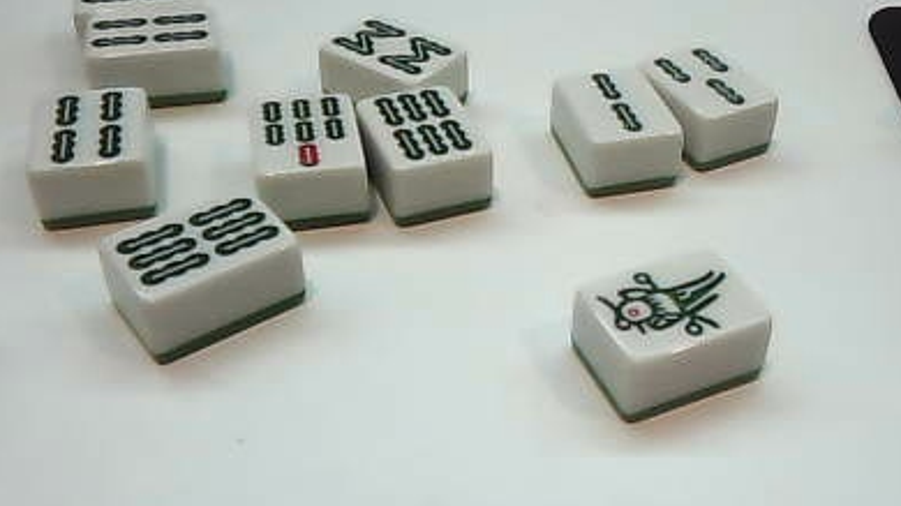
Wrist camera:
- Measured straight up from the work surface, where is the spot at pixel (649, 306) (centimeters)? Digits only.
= 2.2
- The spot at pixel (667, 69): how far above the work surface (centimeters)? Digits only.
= 2.2
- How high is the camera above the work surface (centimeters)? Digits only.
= 20.4
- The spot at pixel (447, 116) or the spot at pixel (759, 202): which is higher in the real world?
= spot at pixel (447, 116)
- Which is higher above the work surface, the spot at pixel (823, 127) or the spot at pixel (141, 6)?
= spot at pixel (141, 6)
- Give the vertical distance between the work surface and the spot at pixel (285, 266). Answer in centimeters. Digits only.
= 1.6
